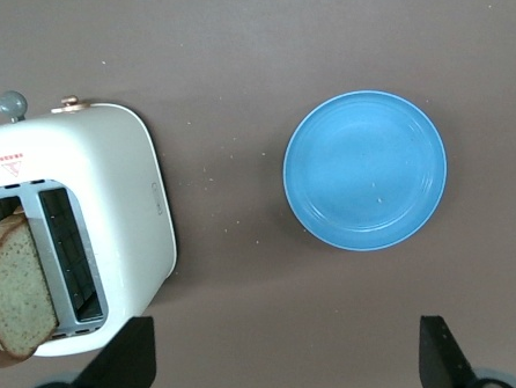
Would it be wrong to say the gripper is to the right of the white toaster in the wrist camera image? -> no
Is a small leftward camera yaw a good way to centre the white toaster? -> yes
